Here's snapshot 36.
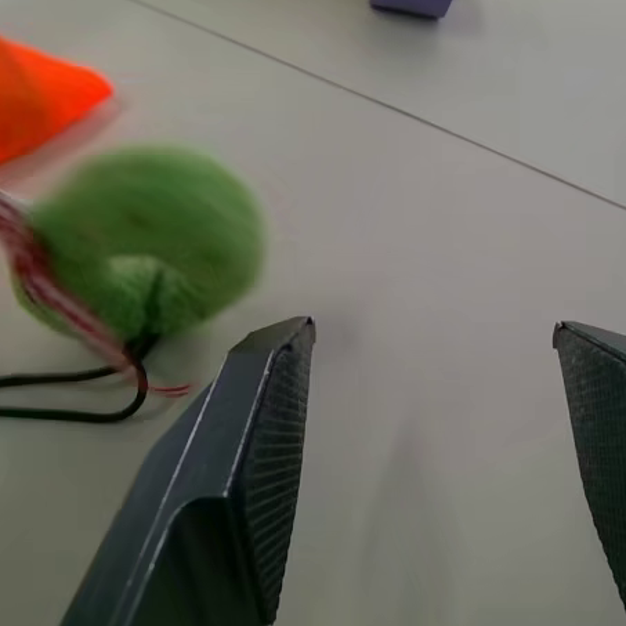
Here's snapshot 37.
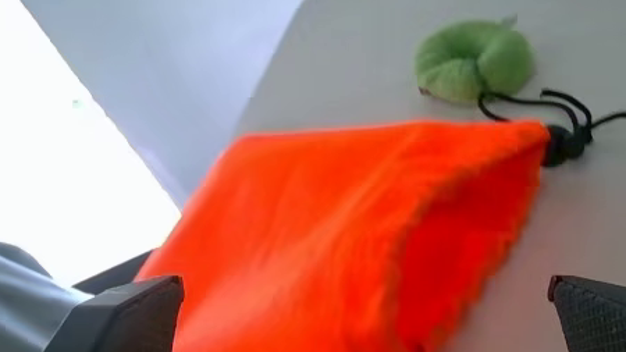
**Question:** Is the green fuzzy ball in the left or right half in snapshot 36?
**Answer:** Left

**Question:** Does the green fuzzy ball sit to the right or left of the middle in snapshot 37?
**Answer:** Right

